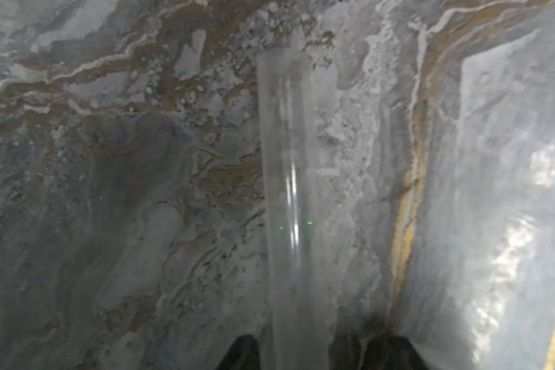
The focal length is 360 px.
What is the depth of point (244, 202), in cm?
10.3
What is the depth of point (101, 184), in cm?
10.9
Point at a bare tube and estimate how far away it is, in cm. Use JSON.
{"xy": [284, 66], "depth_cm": 10.3}
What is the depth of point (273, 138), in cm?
10.2
